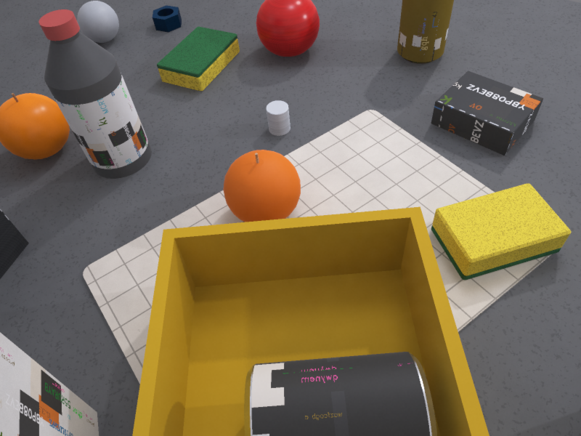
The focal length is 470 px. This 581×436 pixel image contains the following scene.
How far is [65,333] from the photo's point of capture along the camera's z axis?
0.406m

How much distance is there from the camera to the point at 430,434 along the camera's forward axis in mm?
267

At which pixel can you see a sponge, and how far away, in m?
(198, 58), 0.615 m

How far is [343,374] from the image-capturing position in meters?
0.288

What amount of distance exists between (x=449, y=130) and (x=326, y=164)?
146 mm

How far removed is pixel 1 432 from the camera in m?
0.229

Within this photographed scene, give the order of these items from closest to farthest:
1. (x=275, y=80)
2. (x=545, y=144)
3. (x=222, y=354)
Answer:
(x=222, y=354) → (x=545, y=144) → (x=275, y=80)

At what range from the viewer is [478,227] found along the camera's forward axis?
1.328 feet

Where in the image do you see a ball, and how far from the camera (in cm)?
[98,21], 67.0 cm

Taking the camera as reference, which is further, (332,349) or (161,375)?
(332,349)

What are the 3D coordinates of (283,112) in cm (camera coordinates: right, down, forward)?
(-0.8, -11.6, 52.5)

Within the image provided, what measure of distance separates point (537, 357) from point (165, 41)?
622mm

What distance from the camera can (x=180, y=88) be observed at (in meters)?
0.623

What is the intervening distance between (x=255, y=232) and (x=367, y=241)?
0.091 m

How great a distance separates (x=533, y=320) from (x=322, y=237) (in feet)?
0.603

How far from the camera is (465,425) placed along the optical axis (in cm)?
26.9

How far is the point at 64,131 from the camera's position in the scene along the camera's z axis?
1.756 ft

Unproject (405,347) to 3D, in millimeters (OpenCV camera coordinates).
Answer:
(90, 101, 370)

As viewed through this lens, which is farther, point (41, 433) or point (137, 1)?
point (137, 1)

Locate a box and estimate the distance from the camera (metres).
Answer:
(486,112), 0.500 metres
